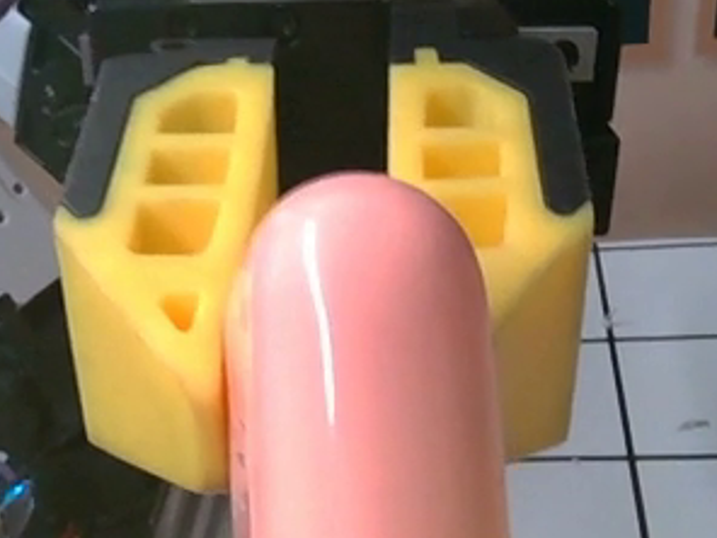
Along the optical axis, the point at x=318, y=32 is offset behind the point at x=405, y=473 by 8.5 centimeters.
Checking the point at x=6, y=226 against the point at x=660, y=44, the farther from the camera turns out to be the point at x=660, y=44.
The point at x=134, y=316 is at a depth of 10.8 centimeters.
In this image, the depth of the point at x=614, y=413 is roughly 53.7 centimeters.
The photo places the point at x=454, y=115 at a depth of 13.9 centimeters.
